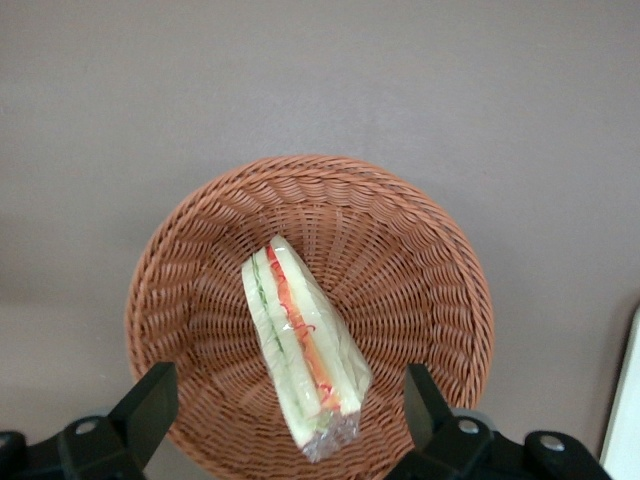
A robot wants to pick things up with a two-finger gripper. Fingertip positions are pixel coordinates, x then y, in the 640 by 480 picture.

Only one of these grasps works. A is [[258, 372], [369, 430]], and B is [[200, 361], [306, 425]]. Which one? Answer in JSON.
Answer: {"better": "A", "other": "finger_hits_object"}

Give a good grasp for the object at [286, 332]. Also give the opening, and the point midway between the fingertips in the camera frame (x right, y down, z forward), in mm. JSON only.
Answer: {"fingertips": [[265, 392], [355, 340]], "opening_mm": 72, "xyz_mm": [-9, 83, 264]}

